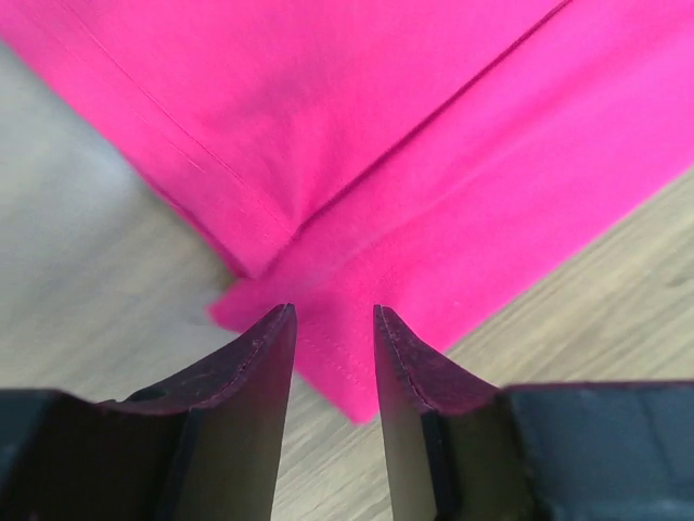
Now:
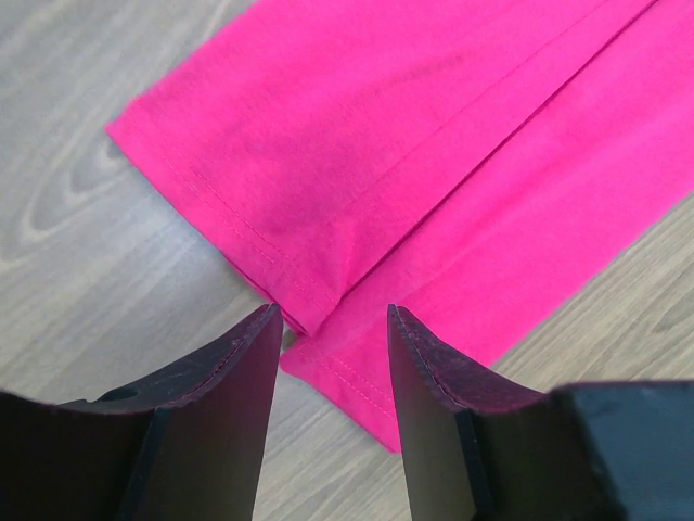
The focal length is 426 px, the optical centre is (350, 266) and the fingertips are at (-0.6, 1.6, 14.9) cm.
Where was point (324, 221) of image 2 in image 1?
[280, 112]
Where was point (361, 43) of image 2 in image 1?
out of view
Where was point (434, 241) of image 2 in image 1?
[434, 158]
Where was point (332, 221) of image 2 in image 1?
[291, 113]
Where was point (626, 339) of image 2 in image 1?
[635, 293]
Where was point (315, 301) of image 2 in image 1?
[262, 230]
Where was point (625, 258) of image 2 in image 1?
[658, 198]
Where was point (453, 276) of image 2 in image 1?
[454, 207]
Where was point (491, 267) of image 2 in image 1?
[503, 198]
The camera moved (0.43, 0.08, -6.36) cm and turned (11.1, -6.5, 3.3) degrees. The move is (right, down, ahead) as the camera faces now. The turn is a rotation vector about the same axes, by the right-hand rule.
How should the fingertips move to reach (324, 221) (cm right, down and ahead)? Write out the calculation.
Match in image 1: (280, 112)
Lens distortion: small
Corrected for the turn = (280, 112) rotated by (-11.1, 6.5, -3.3) degrees = (325, 204)
Parallax in y = 204 - 221 = -17 px
Pixels from centre = 204 - 266 = -62 px
Depth = (focal length * move down - pixels from centre * move ahead) / parallax = (426 * 0.08 - (-62) * (-6.36)) / (-17) = (34.08 - 394.32) / (-17) = -360.24 / (-17) = 21.2 cm
Right of the camera = (x - centre x) * depth / focal length = (324 - 350) * 21.2 / 426 = -1.3 cm
Down from the camera = (y - centre y) * depth / focal length = (221 - 266) * 21.2 / 426 = -2.2 cm
Offset = (right, down, depth) - fingertips = (-1.3, -2.2, 21.2) - (-0.6, 1.6, 14.9) = (-0.7, -3.8, 6.3) cm
Would the fingertips close on that exact spot? no
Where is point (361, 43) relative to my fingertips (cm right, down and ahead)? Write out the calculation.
Match in image 1: out of view, so can't triangulate
Depth by eye ≈ 20.1 cm
Right of the camera = (x - centre x) * depth / focal length = (361 - 350) * 20.1 / 426 = 0.5 cm
Down from the camera = (y - centre y) * depth / focal length = (43 - 266) * 20.1 / 426 = -10.5 cm
Offset = (right, down, depth) - fingertips = (0.5, -10.5, 20.1) - (-0.6, 1.6, 14.9) = (1.1, -12.1, 5.2) cm
Would the fingertips close on that exact spot? no
